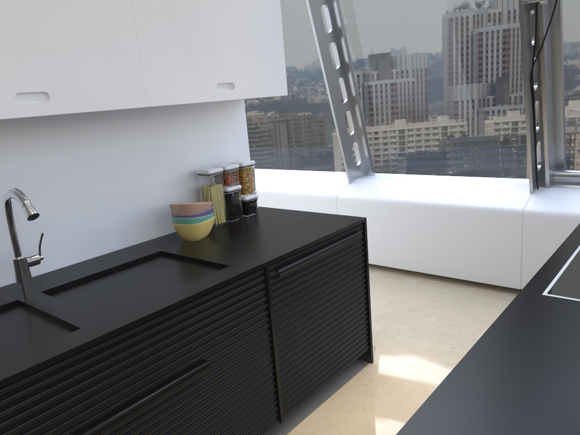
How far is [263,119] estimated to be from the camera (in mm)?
5211

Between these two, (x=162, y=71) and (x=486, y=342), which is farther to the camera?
(x=162, y=71)

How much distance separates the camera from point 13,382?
136 centimetres

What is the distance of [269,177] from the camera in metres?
5.20

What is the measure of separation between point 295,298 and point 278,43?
1.39 m

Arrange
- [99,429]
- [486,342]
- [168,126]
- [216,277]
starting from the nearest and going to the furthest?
[486,342] < [99,429] < [216,277] < [168,126]

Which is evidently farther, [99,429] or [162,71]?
[162,71]

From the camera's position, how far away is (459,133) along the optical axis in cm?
398

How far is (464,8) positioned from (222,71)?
6.60 feet

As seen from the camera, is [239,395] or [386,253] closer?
[239,395]

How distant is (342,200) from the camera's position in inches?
172

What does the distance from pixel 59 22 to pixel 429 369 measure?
2407 mm

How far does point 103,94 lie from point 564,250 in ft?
6.19

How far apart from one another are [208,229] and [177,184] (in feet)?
1.18

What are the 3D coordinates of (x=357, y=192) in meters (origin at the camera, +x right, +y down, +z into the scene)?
(0.58, -0.21, 4.33)

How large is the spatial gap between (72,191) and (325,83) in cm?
247

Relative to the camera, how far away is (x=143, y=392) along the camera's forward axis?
1.68 metres

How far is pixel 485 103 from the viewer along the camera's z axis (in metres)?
3.74

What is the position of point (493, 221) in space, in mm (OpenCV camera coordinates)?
(1443, 30, 3560)

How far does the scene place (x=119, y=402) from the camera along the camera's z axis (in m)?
1.61

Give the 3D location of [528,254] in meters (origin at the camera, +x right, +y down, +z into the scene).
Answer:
(1.64, 0.25, 3.46)

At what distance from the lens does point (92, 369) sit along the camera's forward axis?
60.1 inches

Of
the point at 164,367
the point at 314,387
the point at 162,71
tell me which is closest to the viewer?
the point at 164,367
